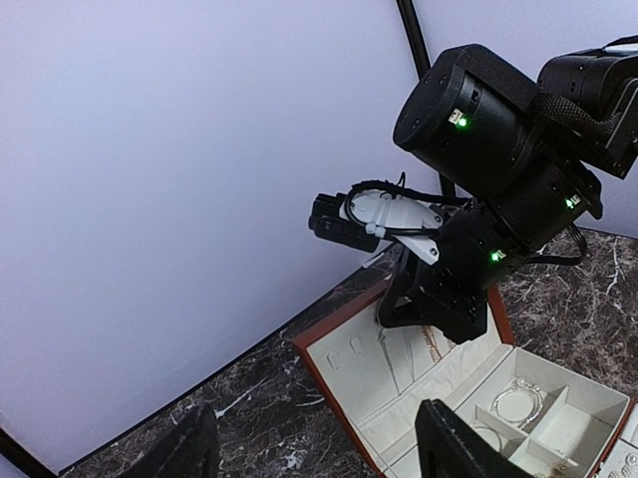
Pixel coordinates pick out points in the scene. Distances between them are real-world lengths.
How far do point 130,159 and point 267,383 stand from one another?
41.5cm

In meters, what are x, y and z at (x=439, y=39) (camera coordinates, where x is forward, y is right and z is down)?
(0.716, 0.322, -0.504)

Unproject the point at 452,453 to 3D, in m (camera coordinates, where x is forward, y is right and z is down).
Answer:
(0.062, 0.032, 0.048)

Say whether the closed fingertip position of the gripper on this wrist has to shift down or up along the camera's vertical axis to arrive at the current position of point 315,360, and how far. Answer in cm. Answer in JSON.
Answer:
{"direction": "down", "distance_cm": 4.9}

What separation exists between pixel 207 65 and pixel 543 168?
1.698 ft

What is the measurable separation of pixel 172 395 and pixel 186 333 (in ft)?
0.433

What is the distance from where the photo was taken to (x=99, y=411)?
47.6 cm

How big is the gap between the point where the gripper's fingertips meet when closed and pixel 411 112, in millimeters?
156

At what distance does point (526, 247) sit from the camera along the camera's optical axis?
182 millimetres

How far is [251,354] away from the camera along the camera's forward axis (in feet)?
1.980

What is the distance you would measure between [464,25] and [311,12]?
1.209 feet

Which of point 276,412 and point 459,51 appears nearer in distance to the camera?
point 459,51

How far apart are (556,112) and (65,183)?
55.4cm

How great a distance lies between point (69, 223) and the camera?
42.0 cm

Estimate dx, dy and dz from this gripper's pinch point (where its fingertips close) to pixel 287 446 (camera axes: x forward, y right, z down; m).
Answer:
(0.314, -0.034, 0.226)

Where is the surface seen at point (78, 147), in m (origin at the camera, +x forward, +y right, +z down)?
(0.408, -0.340, -0.135)

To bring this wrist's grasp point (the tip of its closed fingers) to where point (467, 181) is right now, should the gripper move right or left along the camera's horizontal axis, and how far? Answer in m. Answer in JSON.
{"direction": "right", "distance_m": 0.080}

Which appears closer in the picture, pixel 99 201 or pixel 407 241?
pixel 407 241

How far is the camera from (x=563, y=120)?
13.2 centimetres

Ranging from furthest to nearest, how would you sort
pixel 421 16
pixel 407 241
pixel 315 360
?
1. pixel 421 16
2. pixel 315 360
3. pixel 407 241

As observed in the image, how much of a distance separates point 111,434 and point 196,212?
45.0cm

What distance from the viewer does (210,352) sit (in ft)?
1.943

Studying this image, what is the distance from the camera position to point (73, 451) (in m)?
0.447

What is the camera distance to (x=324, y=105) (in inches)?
25.33

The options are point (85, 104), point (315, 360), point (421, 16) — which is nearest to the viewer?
point (315, 360)

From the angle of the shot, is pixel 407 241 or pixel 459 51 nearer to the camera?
pixel 459 51

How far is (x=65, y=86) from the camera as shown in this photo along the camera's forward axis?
37.4 cm
